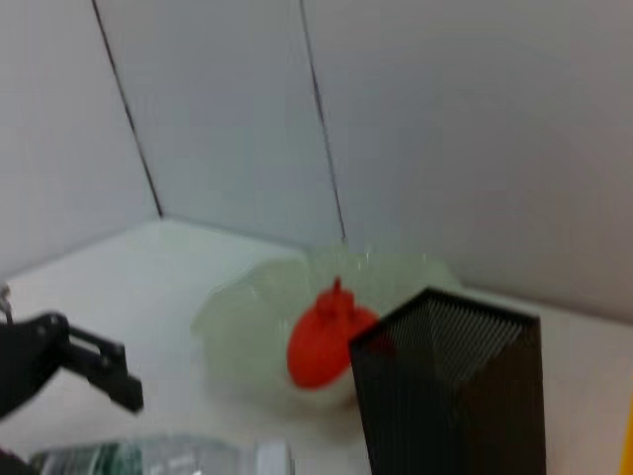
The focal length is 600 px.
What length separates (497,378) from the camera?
11.36 inches

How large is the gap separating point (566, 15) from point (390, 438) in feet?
1.012

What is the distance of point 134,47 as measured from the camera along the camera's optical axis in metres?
0.817

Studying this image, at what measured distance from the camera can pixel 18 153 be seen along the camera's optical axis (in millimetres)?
803

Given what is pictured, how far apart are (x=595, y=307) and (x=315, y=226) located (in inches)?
12.54

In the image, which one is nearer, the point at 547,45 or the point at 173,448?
the point at 173,448

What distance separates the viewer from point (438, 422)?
0.942ft

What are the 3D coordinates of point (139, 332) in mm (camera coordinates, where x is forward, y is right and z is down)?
(606, -184, 95)

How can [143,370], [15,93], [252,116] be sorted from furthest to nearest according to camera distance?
[15,93] > [252,116] > [143,370]

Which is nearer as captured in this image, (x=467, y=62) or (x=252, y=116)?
(x=467, y=62)

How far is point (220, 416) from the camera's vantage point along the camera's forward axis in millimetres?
459

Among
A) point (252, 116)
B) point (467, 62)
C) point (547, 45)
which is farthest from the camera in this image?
point (252, 116)

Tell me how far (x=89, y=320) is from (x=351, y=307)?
1.127 ft

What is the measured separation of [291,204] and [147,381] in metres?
0.277

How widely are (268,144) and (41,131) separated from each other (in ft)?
1.118

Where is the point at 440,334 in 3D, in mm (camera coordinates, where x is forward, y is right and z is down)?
(364, 71, 58)

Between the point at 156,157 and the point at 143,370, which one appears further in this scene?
the point at 156,157

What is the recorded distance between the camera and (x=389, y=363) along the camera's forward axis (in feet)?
0.972

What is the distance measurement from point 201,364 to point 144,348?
0.256 feet

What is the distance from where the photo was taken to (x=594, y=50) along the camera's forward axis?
0.415 m

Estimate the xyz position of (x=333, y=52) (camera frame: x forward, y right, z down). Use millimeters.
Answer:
(575, 10, -178)

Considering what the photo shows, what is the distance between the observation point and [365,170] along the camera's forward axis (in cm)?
60.8

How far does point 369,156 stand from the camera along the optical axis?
0.597m
